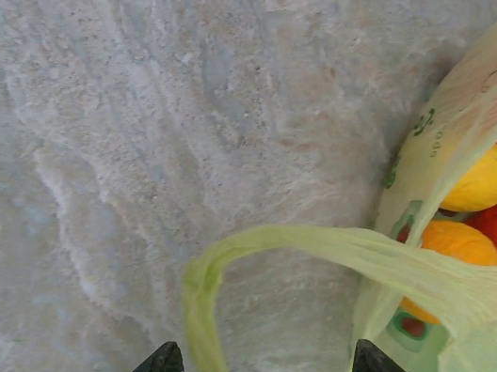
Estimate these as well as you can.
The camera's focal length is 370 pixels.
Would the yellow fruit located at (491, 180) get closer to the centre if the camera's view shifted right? yes
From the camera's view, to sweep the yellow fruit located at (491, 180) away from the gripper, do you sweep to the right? yes
